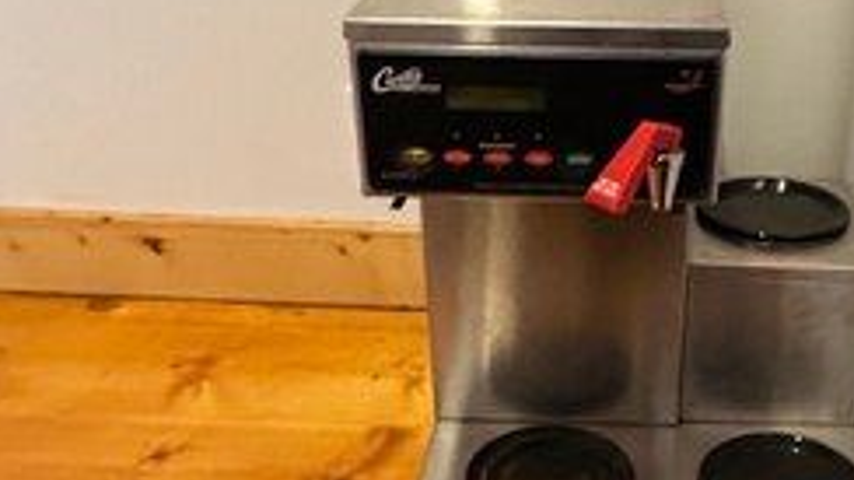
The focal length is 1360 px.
Query: the coffee maker control panel vs the stainless steel coffee maker, which is further away
Return JSON.
Result: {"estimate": "stainless steel coffee maker"}
Query: Give an estimate of the overall length of the coffee maker control panel. (in cm) Return JSON.
Result: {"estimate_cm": 24.1}
Query: What's the length of the vector from the stainless steel coffee maker located at (582,264) to the coffee maker control panel located at (526,117) in cm? Return JSON.
Result: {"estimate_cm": 21.6}
